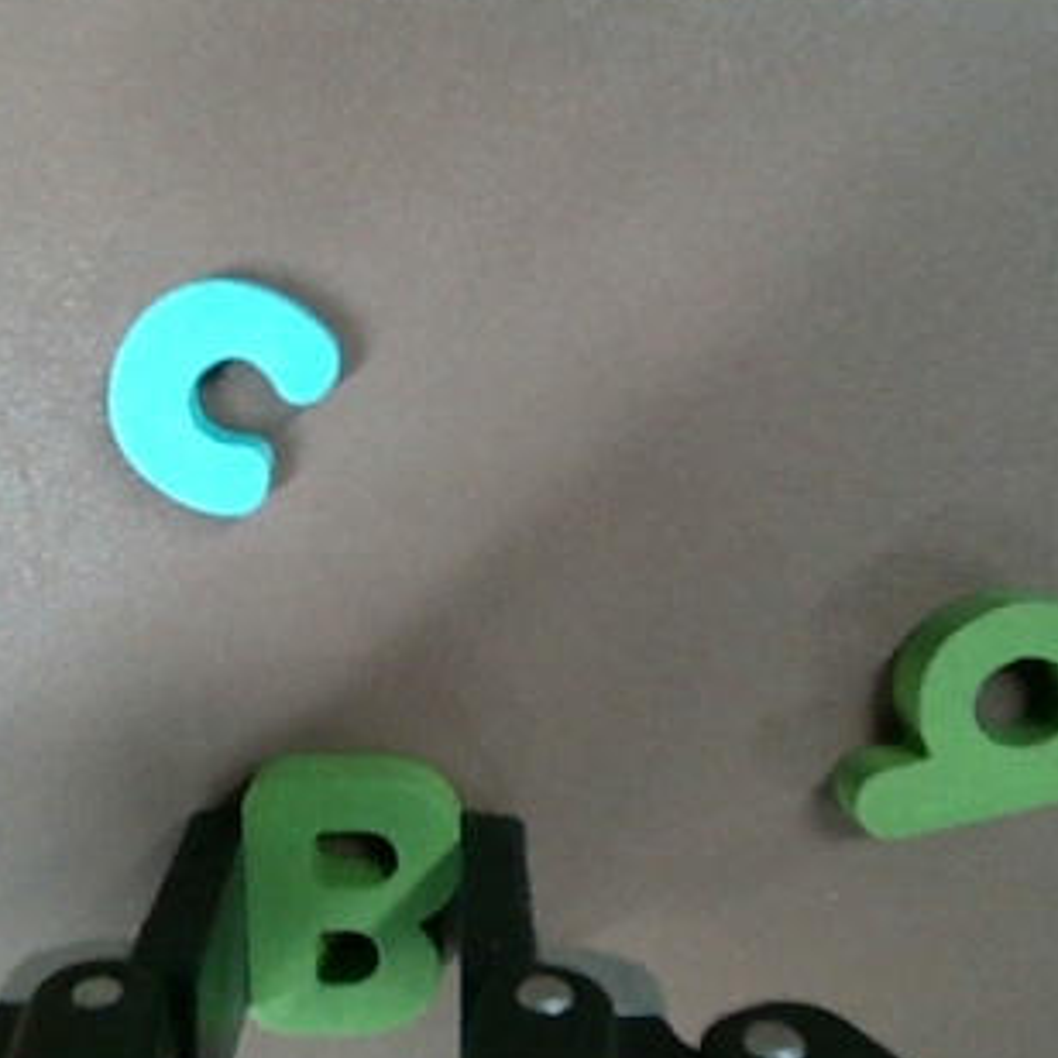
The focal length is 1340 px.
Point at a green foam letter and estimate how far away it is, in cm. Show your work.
Position in the image: (352, 836)
Endpoints: (352, 757), (352, 1032)
Span in the image = 1032 - 757 = 275 px
Physical span: about 3.3 cm
Depth = focal length * physical span / span in the image = 1340 * 3.3 / 275 = 16.1 cm
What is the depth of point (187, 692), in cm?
15.5
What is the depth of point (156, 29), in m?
0.145
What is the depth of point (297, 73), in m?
0.146
